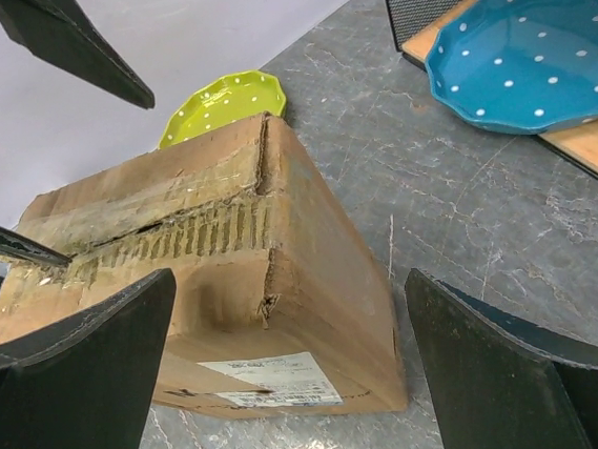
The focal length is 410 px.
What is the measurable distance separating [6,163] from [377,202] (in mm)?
554

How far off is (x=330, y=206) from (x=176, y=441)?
0.914 feet

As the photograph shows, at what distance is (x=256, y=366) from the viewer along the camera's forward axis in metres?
0.195

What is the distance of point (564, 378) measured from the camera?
0.064 metres

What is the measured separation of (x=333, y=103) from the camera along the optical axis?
20.03 inches

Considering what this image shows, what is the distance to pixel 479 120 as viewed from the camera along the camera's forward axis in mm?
362

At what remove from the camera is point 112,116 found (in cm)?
63.0

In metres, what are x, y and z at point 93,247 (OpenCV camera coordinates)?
(-0.100, 0.011, 0.197)

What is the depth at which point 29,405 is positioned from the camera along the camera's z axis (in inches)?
2.68

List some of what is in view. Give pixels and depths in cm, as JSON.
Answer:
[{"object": "white label", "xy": [271, 379], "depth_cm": 22.0}, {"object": "box", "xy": [318, 273], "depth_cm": 17.8}]

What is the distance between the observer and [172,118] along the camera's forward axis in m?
0.597

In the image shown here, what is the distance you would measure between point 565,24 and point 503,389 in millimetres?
440

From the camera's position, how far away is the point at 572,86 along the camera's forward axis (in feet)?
1.171

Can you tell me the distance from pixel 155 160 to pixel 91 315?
128 millimetres

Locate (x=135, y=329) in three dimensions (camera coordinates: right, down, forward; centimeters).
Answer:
(-4.5, 2.9, 11.2)

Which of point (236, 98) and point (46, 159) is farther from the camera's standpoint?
point (46, 159)

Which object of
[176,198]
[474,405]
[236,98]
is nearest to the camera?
[474,405]

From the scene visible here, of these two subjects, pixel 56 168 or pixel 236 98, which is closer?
pixel 236 98
